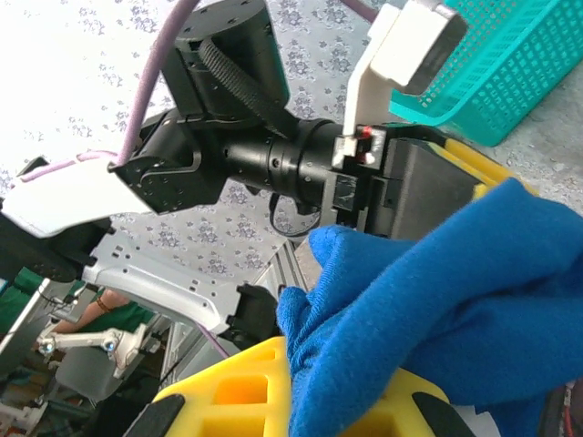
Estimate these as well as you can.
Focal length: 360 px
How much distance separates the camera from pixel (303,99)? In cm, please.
72 cm
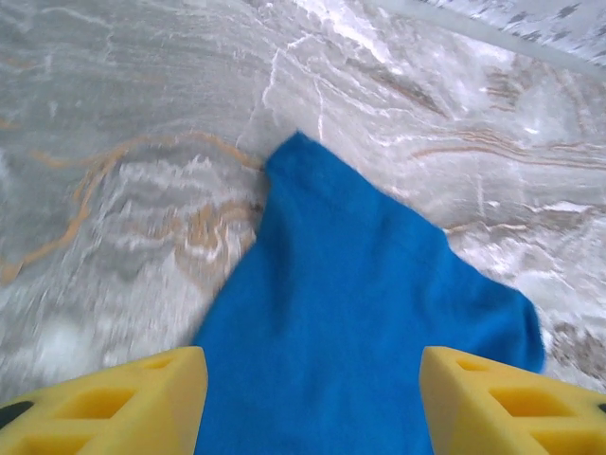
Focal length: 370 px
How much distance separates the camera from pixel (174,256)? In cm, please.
14 cm
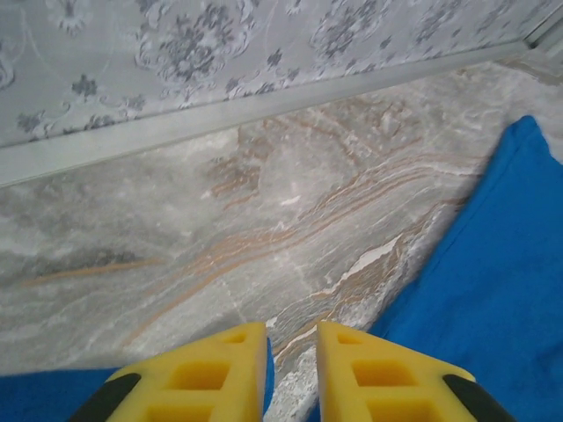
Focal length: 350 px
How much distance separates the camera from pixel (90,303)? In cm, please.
14 cm
